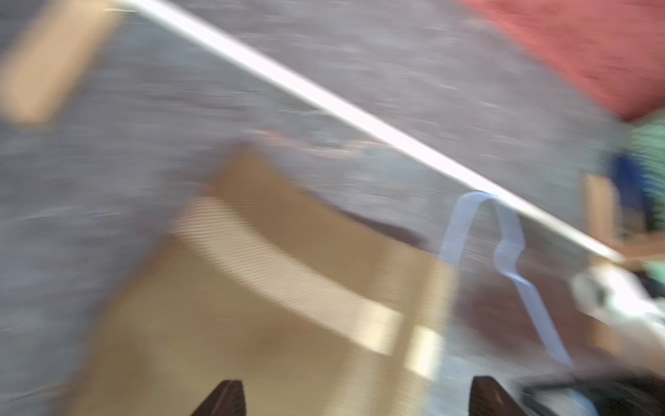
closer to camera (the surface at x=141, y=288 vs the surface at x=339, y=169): surface at x=141, y=288
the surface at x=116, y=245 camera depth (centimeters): 23.7
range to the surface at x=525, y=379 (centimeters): 33.2
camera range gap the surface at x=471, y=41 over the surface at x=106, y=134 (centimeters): 19.1
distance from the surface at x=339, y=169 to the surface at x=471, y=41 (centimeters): 28.5
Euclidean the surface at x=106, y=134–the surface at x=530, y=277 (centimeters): 42.4
